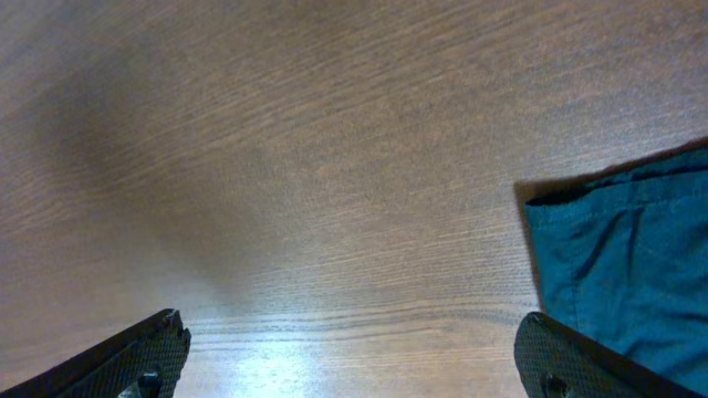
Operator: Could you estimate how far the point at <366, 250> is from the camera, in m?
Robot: About 0.26 m.
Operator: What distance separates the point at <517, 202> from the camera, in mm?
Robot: About 219 mm.
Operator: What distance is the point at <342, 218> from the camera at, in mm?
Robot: About 259 mm.
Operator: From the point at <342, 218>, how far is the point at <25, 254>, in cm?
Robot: About 38 cm.
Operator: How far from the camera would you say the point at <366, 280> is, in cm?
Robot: About 27 cm.
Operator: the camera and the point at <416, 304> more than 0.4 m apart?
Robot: No.
